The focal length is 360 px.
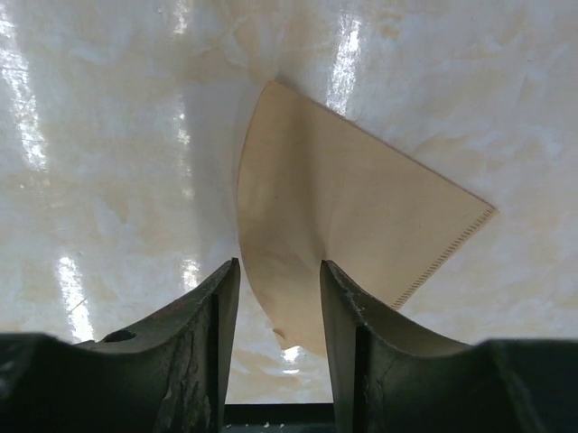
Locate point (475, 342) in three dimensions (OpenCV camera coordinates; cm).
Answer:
(11.1, 7.3, 20.9)

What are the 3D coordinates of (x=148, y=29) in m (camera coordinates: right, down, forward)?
(-0.044, -0.060, 0.110)

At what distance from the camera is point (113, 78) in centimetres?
11.6

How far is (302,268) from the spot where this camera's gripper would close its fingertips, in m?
0.019

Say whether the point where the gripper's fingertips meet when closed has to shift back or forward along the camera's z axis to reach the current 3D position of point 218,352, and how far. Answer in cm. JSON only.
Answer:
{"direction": "back", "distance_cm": 5.5}

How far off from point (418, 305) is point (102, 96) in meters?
0.173

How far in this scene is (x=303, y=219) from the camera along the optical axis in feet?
0.496

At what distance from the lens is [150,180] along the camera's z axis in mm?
136

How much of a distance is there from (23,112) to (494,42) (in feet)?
0.538

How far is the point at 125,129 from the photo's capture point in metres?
0.125

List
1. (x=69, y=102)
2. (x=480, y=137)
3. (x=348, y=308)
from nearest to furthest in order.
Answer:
(x=348, y=308) < (x=69, y=102) < (x=480, y=137)

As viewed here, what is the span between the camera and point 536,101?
0.440 ft

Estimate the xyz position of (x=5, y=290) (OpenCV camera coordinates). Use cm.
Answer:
(-12.7, 3.2, 15.7)

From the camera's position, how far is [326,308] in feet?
0.405

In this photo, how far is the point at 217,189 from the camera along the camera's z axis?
141mm

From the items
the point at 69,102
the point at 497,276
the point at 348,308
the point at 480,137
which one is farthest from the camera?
the point at 497,276

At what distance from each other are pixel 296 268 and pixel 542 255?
0.412 ft

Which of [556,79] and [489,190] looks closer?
[556,79]

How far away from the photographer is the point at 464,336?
0.206 metres

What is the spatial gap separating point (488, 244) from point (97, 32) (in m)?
0.182

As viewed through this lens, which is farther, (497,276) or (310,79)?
(497,276)

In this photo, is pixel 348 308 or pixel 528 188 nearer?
pixel 348 308

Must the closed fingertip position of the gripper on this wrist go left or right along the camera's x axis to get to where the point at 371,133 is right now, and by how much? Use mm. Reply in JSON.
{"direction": "right", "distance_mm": 35}

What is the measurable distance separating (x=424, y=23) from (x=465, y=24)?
1.5 cm

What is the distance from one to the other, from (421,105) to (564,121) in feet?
0.203

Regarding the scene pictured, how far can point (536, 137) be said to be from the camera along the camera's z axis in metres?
0.142

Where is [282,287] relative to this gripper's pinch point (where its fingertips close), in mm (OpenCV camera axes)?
(1, 13, 22)
